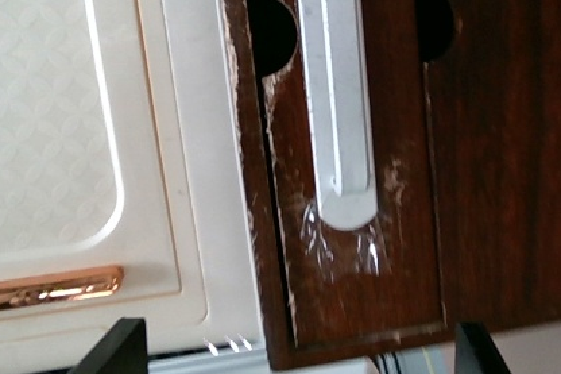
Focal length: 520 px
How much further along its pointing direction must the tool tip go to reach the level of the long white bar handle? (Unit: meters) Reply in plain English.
The forward distance from the fingertips along the approach axis to the long white bar handle is 0.096 meters.
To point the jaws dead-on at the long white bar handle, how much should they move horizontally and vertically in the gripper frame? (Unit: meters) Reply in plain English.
The gripper is lined up with the long white bar handle once it moves 0.010 meters to the right and 0.091 meters up.
